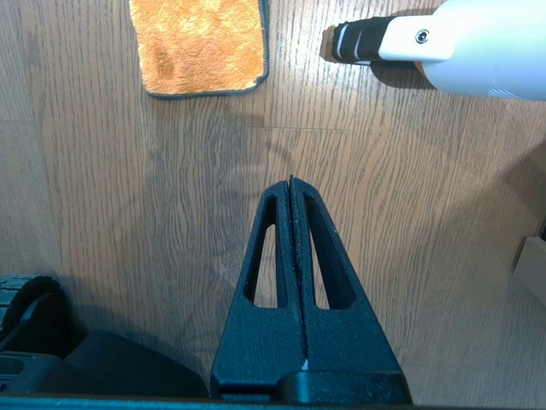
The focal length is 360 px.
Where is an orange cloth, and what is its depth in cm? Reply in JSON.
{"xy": [198, 35], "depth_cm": 38.8}
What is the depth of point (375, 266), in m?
0.49
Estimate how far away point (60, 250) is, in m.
0.50
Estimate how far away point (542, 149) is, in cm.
43.1
